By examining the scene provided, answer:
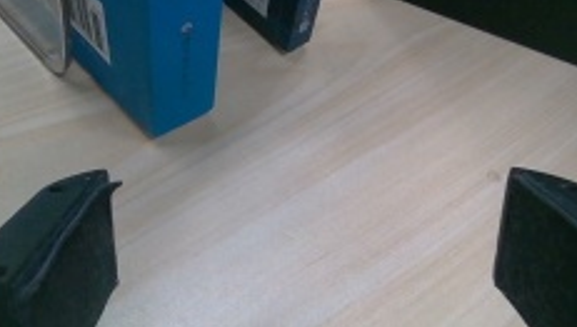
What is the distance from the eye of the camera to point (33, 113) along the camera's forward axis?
0.193 meters

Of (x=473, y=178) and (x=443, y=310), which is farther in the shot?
(x=473, y=178)

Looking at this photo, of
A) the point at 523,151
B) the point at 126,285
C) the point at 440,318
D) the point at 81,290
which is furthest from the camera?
the point at 523,151

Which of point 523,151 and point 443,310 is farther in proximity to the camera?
point 523,151

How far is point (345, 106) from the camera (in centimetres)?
23.7

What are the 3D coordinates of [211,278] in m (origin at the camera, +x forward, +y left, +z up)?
(0.174, 0.025, -0.037)

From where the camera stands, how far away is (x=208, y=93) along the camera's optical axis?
0.198m

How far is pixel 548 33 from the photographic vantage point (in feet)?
0.954

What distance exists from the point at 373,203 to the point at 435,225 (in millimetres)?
25

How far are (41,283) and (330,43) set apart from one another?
215 millimetres

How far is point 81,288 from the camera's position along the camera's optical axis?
0.256 feet

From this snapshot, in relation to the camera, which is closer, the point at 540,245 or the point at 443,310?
the point at 540,245

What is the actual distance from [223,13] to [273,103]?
2.25 inches

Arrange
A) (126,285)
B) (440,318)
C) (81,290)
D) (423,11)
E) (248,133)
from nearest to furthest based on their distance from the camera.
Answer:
1. (81,290)
2. (126,285)
3. (440,318)
4. (248,133)
5. (423,11)

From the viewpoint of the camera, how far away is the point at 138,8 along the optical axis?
0.493ft

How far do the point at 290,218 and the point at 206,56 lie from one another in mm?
64

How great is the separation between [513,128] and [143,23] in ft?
0.590

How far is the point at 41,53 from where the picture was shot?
0.659ft

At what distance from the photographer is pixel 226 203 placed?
0.192 metres

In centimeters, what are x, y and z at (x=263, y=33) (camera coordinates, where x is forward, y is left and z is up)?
(24.3, 1.2, 5.8)

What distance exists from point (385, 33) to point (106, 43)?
149mm

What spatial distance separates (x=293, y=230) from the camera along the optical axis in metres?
0.193

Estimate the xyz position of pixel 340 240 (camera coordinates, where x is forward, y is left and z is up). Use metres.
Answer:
(0.195, -0.018, -0.028)
